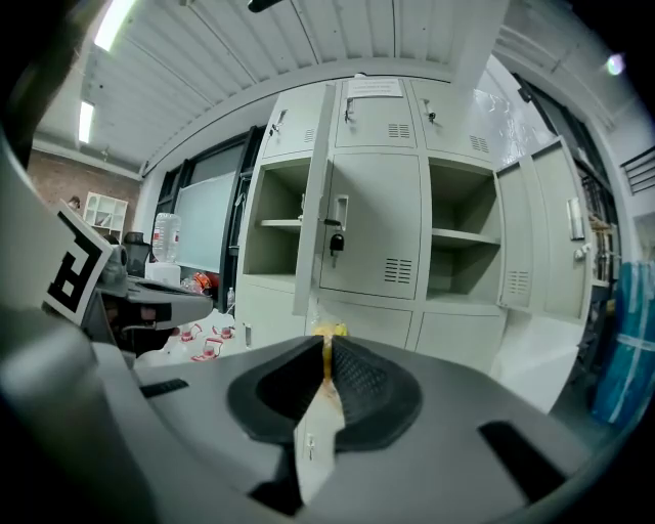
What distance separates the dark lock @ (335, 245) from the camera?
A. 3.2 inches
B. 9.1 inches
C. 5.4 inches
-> B
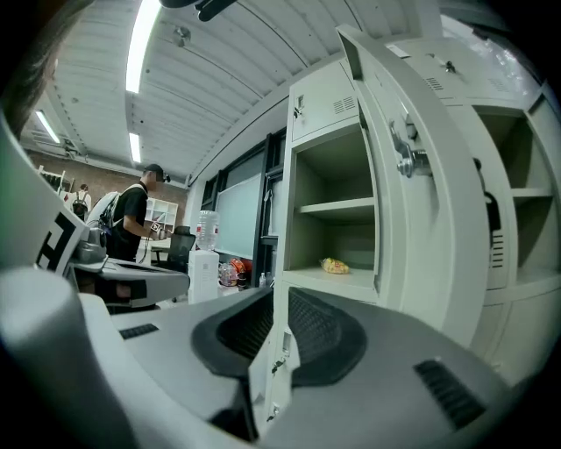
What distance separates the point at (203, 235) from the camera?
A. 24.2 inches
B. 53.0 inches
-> B
